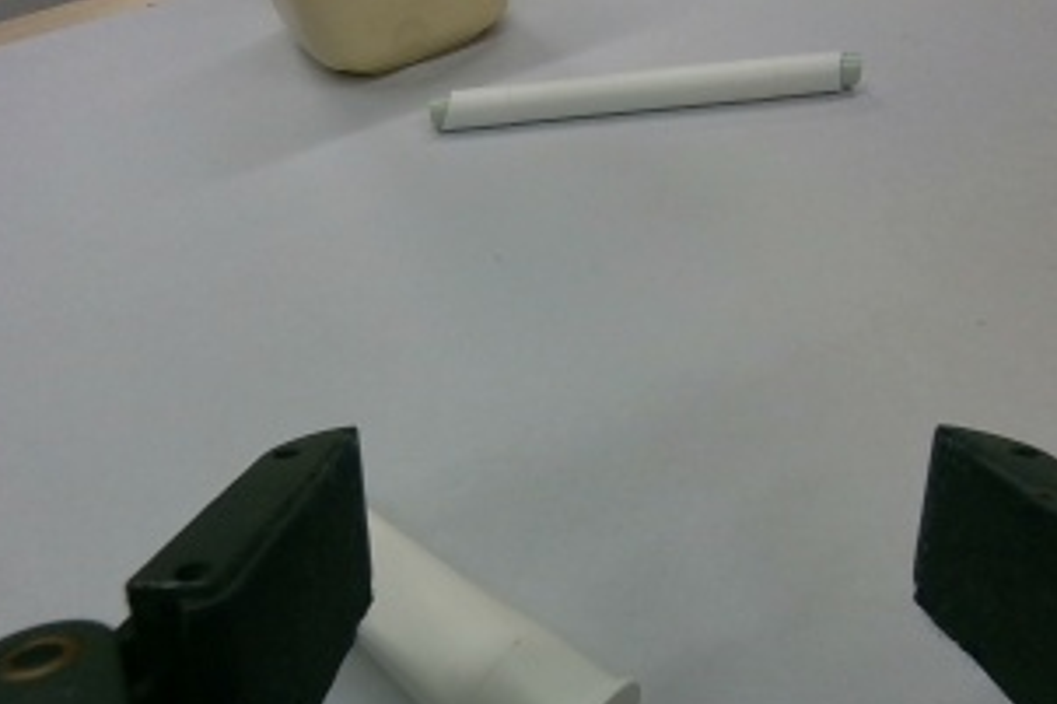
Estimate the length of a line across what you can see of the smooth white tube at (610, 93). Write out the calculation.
Actual span ≈ 14.8 cm
Opposite edges: (431, 112), (860, 69)
Apparent span = √((860 − 431)² + (112 − 69)²) = 431 px
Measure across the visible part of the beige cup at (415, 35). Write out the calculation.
Actual span ≈ 7.0 cm
Opposite edges: (295, 35), (481, 35)
Apparent span = 481 − 295 = 186 px
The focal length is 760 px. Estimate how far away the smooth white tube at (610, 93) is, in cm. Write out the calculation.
Depth = focal length × actual span ÷ apparent span = 760 × 14.8 ÷ 431 = 26.1 cm
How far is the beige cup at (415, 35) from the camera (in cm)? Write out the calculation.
Depth = focal length × actual span ÷ apparent span = 760 × 7.0 ÷ 186 = 28.6 cm
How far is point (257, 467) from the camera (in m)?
0.09
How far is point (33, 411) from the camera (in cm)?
20.1
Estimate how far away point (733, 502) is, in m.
0.17
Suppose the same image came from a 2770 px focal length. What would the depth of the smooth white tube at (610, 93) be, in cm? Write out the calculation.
Depth = focal length × actual span ÷ apparent span = 2770 × 14.8 ÷ 431 = 95.1 cm
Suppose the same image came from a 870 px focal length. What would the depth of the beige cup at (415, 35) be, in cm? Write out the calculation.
Depth = focal length × actual span ÷ apparent span = 870 × 7.0 ÷ 186 = 32.7 cm
